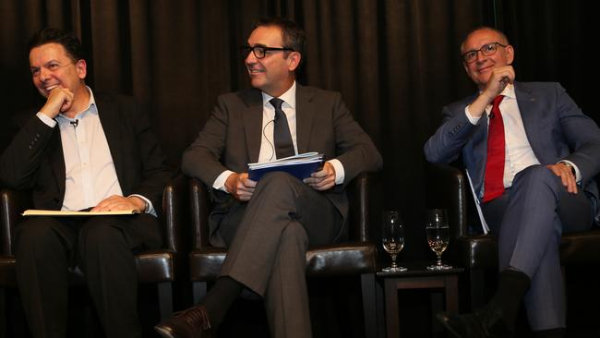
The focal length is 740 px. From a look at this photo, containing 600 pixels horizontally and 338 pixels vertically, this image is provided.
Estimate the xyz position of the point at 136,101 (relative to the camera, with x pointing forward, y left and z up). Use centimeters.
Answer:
(349, 78, 32)

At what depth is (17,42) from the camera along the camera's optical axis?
12.5 ft

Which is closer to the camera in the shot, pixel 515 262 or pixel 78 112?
pixel 515 262

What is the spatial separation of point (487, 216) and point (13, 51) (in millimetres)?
2499

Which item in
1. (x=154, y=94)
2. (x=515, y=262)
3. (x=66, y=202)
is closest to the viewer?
(x=515, y=262)

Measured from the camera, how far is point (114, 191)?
131 inches

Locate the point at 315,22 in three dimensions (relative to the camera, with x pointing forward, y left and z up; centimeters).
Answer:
(390, -8, 77)

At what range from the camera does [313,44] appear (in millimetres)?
3896

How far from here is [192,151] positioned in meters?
3.27

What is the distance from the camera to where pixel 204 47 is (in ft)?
12.8

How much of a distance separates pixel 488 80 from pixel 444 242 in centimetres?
73

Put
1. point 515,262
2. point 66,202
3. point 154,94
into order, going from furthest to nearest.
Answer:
point 154,94 → point 66,202 → point 515,262

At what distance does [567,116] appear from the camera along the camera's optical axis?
3.32m

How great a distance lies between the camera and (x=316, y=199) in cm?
296

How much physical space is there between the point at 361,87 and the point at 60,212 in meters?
1.77

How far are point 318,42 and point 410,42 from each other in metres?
0.49

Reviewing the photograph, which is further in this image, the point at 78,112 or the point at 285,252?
the point at 78,112

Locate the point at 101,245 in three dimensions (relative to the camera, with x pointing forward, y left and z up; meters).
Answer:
(2.79, 0.75, -0.29)

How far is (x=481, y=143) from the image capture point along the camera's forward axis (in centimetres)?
334

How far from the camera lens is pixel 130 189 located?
3330 millimetres

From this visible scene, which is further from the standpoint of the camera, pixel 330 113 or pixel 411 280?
pixel 330 113

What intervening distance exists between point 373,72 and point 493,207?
1.10 m

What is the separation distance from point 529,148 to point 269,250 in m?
1.38
